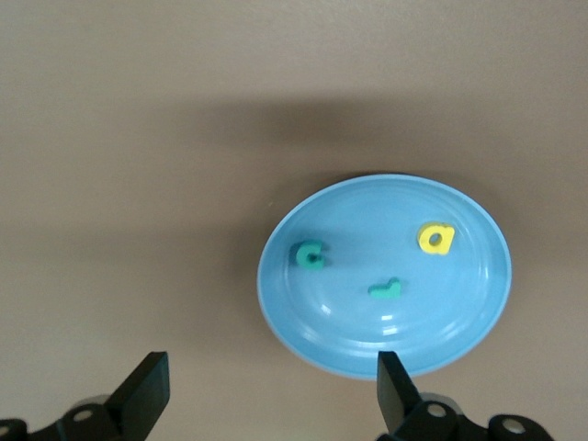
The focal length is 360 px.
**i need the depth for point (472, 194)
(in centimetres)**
26.9 centimeters

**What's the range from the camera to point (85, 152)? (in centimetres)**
27.7 centimeters

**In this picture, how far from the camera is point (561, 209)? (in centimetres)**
27.0 centimeters

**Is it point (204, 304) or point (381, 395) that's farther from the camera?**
Point (204, 304)

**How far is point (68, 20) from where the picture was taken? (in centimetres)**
23.7 centimeters

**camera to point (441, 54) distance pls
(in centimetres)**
22.9 centimeters

